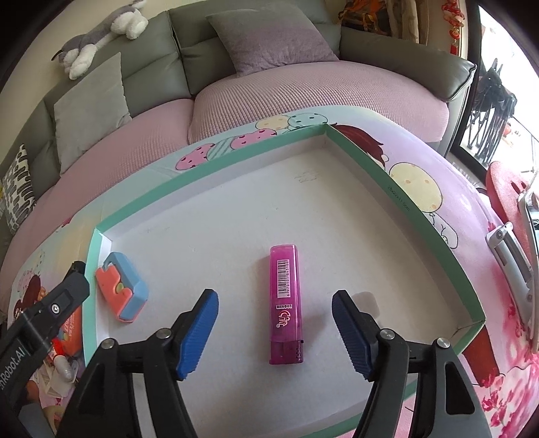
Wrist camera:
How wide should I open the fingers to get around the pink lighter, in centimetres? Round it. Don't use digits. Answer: two centimetres
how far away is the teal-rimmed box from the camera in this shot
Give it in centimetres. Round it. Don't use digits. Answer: nineteen centimetres
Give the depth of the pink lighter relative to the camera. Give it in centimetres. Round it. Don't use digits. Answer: twelve centimetres
